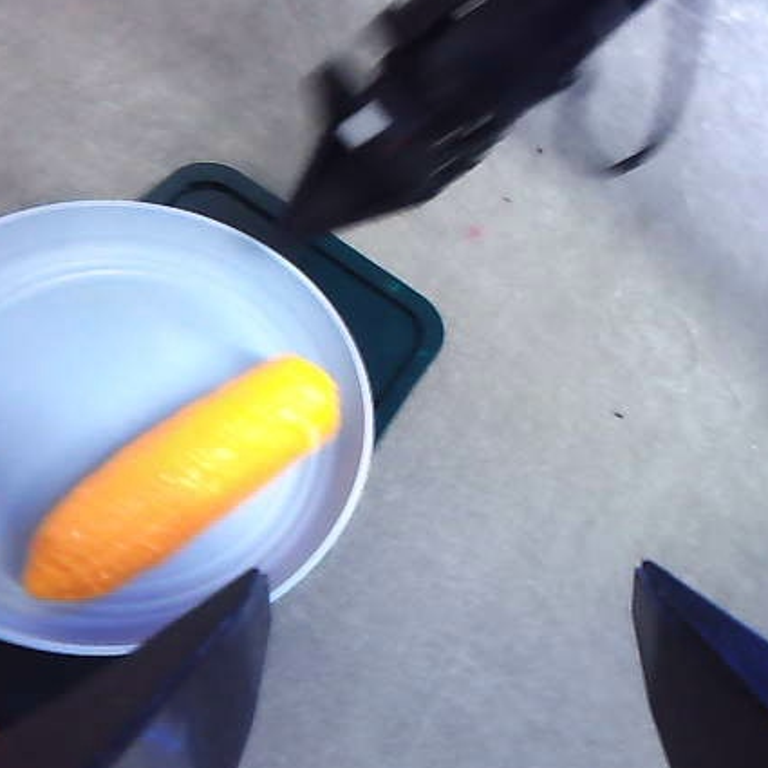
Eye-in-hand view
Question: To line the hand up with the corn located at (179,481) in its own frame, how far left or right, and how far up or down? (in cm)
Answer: left 10.9, down 7.6

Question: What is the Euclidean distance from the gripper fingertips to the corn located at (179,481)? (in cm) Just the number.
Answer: 22.8

